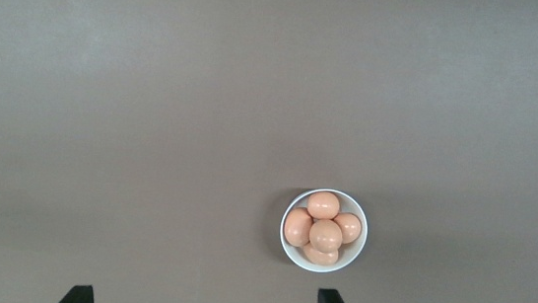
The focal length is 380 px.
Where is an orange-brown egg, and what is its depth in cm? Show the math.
Location: (348, 222)
Opposite edges: (344, 213), (354, 239)
Apparent span = √((354 − 344)² + (239 − 213)²) = 28 px
True span ≈ 3.8 cm
Depth = focal length × true span ÷ apparent span = 380 × 3.8 ÷ 28 = 51.6 cm
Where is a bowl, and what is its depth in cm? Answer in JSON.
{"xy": [348, 252], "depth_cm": 52.7}
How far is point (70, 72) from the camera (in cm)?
53.4
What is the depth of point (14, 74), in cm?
53.5
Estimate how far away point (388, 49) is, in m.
0.523
